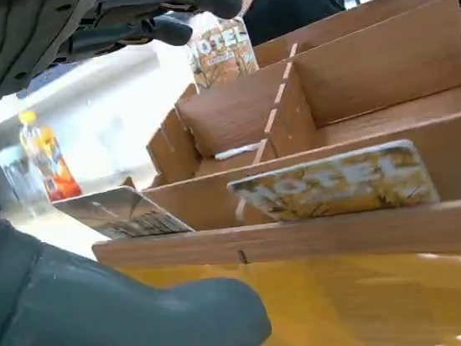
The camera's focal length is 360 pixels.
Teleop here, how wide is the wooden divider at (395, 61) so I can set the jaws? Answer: 2.0 in
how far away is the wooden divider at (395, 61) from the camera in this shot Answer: 8.9 in
